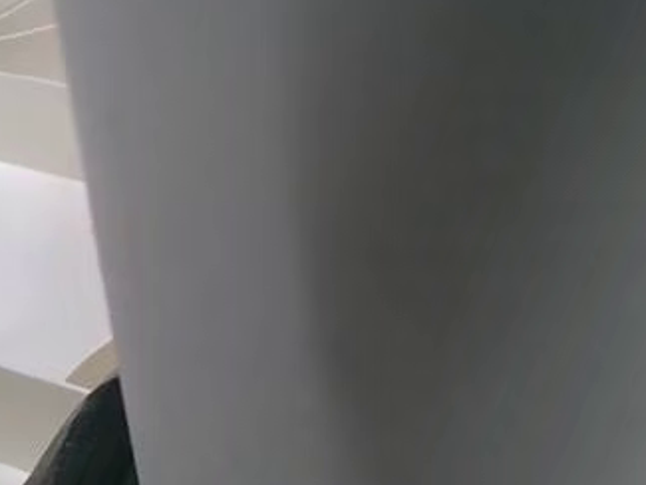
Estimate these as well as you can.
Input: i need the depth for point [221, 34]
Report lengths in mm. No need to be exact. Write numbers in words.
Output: fifty-two millimetres
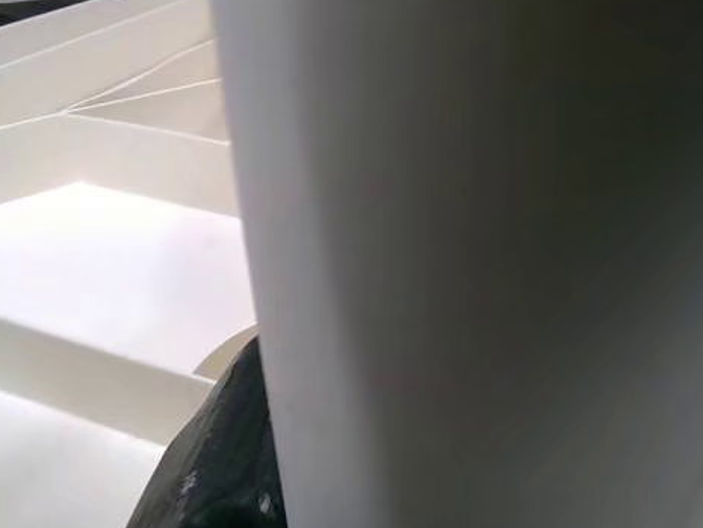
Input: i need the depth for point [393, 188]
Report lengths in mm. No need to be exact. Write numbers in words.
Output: thirty-nine millimetres
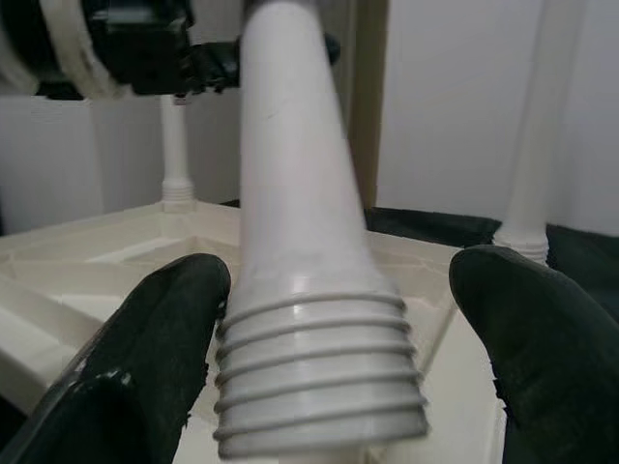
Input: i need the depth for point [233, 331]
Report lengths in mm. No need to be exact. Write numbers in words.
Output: seventy-nine millimetres
